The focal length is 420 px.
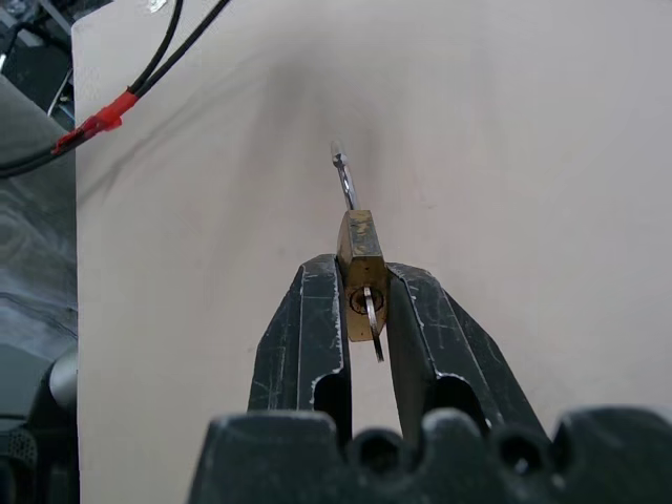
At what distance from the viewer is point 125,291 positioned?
0.795 ft

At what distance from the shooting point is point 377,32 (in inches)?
12.17

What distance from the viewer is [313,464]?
1.86 inches

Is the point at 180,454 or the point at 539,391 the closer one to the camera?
the point at 539,391

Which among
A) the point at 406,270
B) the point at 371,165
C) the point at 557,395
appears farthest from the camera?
the point at 371,165

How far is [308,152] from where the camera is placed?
25.8cm

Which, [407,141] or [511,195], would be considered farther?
[407,141]

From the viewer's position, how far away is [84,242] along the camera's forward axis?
0.916 feet

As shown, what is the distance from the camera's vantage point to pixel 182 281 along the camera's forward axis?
0.23 metres

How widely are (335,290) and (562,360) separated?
0.12 meters

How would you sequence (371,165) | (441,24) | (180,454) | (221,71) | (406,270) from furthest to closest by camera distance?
(221,71) > (441,24) > (371,165) > (180,454) > (406,270)

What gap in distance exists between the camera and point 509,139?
215mm

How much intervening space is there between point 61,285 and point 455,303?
0.79 metres

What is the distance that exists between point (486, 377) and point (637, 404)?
4.47 inches

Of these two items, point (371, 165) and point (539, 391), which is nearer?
point (539, 391)

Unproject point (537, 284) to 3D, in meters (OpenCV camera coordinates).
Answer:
(0.084, 0.015, 0.169)

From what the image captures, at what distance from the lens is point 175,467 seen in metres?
0.18

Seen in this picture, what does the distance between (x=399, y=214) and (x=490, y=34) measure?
0.15 m

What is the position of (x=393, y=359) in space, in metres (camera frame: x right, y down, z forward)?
(0.013, 0.023, 0.086)

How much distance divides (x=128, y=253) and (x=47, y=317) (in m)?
0.60

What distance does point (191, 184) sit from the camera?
278mm

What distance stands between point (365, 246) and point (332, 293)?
2.1cm

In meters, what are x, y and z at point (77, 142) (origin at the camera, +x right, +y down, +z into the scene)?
(-0.204, -0.085, 0.330)
